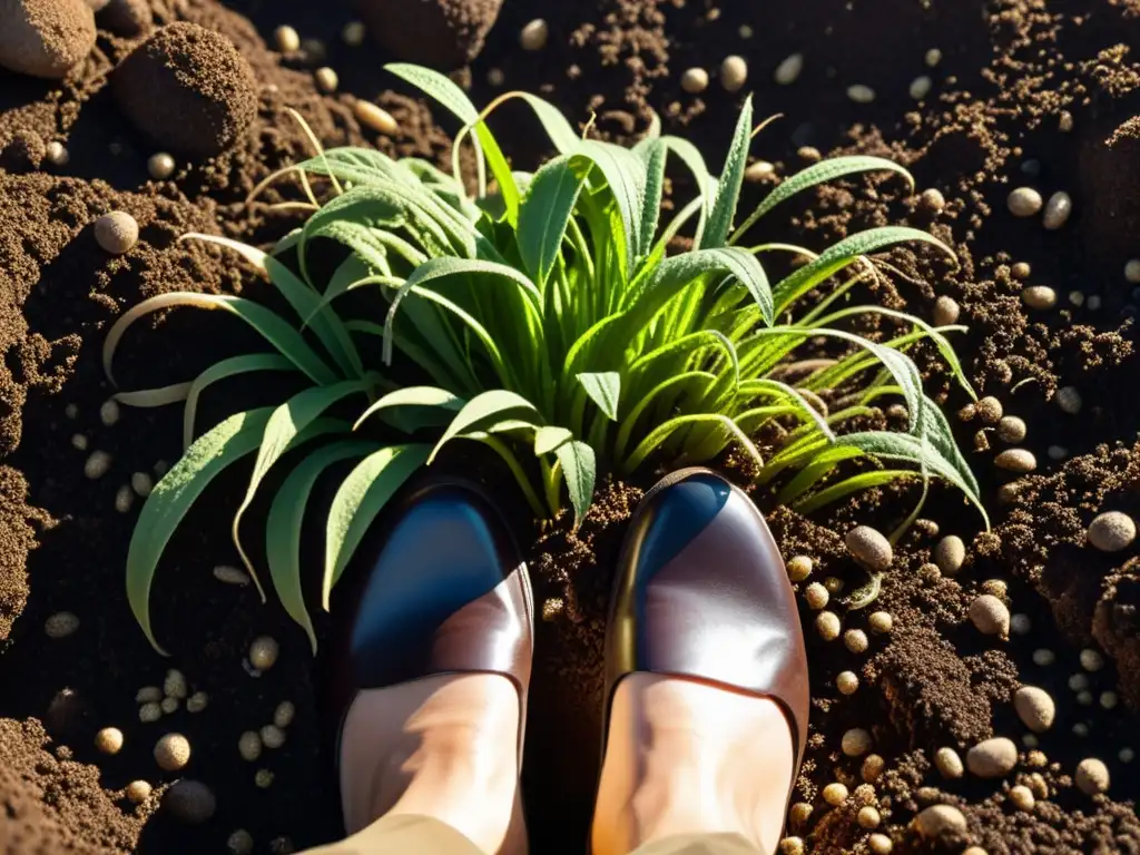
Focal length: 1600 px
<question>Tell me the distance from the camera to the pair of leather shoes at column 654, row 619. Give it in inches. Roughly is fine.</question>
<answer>Roughly 33 inches.</answer>
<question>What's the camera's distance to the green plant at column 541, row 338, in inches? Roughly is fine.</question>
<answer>Close to 33 inches.</answer>
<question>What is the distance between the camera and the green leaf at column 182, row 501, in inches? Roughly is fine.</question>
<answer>Maybe 32 inches.</answer>
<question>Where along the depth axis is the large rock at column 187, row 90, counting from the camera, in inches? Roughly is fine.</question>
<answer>Depth: 35 inches.</answer>
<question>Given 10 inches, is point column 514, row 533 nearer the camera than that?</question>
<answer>nope</answer>
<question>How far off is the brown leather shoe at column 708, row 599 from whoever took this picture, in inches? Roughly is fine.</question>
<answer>The brown leather shoe at column 708, row 599 sits about 33 inches away.</answer>
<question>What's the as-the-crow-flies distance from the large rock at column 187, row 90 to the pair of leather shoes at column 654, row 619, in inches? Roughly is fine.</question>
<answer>Just about 15 inches.</answer>
